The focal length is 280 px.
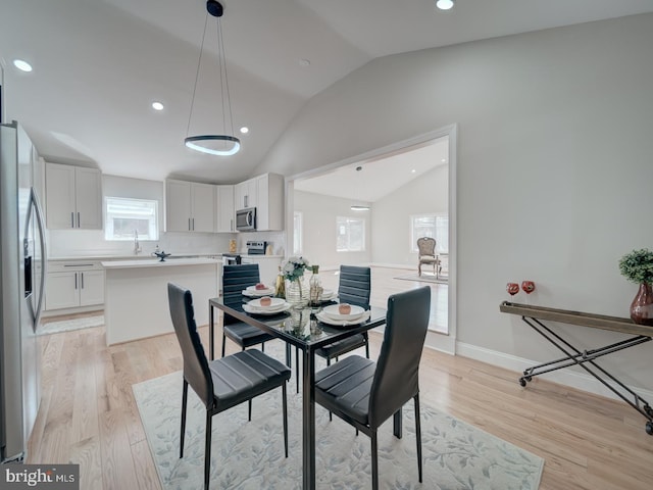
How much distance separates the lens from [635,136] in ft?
6.72

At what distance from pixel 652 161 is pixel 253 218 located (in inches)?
205

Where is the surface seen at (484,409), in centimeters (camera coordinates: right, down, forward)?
(117, 122, 205)

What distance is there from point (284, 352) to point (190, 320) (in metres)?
1.93

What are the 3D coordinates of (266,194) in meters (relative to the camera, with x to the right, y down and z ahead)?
(-1.13, -0.95, 5.23)

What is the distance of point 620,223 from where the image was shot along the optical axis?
6.94 ft

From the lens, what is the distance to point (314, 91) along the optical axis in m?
4.48

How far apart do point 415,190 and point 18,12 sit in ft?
31.9

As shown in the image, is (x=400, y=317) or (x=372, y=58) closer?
(x=400, y=317)

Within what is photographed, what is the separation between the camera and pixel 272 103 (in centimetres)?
461

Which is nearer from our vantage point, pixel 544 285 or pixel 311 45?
pixel 544 285

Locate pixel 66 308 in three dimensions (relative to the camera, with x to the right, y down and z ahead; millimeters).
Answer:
(-4213, 1035, 4496)

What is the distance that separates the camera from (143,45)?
3.29 m

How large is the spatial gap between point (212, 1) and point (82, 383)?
3716 millimetres

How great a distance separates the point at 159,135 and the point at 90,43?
1549mm

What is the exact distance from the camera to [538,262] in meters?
2.46

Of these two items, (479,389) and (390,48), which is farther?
(390,48)

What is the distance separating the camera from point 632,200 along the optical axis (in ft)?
6.80

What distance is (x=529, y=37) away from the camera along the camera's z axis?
244 centimetres

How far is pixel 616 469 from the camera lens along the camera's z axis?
152 centimetres

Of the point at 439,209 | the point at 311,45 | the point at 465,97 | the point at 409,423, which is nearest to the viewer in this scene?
the point at 409,423

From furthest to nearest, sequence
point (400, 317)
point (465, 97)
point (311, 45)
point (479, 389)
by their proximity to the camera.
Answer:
point (311, 45)
point (465, 97)
point (479, 389)
point (400, 317)

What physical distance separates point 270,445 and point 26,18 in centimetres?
459
